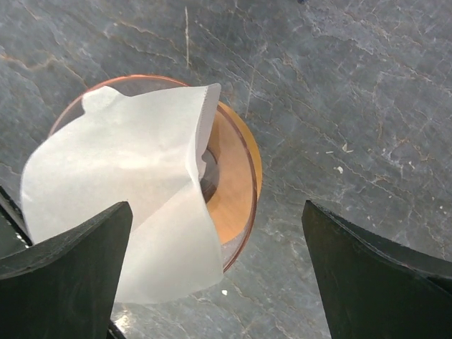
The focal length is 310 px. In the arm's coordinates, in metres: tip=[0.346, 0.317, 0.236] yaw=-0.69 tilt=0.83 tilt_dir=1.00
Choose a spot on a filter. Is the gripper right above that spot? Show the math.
Filter: at (125, 179)
Where the gripper would land: (215, 209)
Error right in the picture: about -0.038 m
Error up in the picture: about 0.016 m
Picture right, in the arm's axes = (cos(yaw), sin(yaw)) = (cos(-0.69), sin(-0.69)) = (0.771, -0.637)
Picture up, in the arm's axes = (-sin(yaw), cos(yaw)) = (0.637, 0.771)
Move = error right * picture right + error up * picture up = -0.038 * (0.771, -0.637) + 0.016 * (0.637, 0.771) = (-0.019, 0.037) m
Goal = tip + move = (0.346, 0.317) + (-0.019, 0.037) = (0.327, 0.354) m
Distance to move = sqrt((-0.019)^2 + 0.037^2) = 0.042 m
Lined up (within 0.02 m)? 0.042 >= 0.02, so no
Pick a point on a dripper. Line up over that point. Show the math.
Dripper: at (234, 188)
Where the gripper would land: (215, 209)
Error right in the picture: about 0.004 m
Error up in the picture: about 0.002 m
Picture right, in the arm's axes = (cos(yaw), sin(yaw)) = (cos(-0.69), sin(-0.69)) = (0.771, -0.637)
Picture up, in the arm's axes = (-sin(yaw), cos(yaw)) = (0.637, 0.771)
Move = error right * picture right + error up * picture up = 0.004 * (0.771, -0.637) + 0.002 * (0.637, 0.771) = (0.004, -0.001) m
Goal = tip + move = (0.346, 0.317) + (0.004, -0.001) = (0.350, 0.316) m
Distance to move = sqrt(0.004^2 + (-0.001)^2) = 0.004 m
Lined up before moving (within 0.02 m)? 0.004 < 0.02, so yes
